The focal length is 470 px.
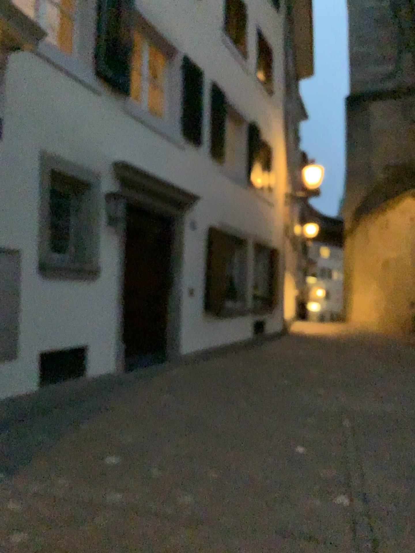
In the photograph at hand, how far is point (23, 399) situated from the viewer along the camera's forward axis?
4.53 metres

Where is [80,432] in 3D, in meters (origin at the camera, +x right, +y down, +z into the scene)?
(-1.09, 1.39, 4.05)

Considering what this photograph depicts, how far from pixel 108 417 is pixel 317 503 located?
2235 mm

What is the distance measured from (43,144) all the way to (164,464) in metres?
3.20

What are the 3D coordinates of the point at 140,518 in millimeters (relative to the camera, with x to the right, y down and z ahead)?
(-378, 1420, 2699)

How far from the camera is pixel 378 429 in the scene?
4.51 metres

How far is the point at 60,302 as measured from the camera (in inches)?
195

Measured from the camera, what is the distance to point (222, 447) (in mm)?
3898

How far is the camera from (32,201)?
14.9 ft

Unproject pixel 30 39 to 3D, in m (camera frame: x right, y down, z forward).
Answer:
(-1.16, -1.52, 3.10)

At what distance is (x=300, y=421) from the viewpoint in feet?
15.5

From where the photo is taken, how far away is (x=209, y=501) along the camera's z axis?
2947mm

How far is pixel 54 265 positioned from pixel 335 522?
11.4 feet

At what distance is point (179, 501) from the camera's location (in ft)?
9.60

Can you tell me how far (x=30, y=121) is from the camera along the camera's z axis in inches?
177
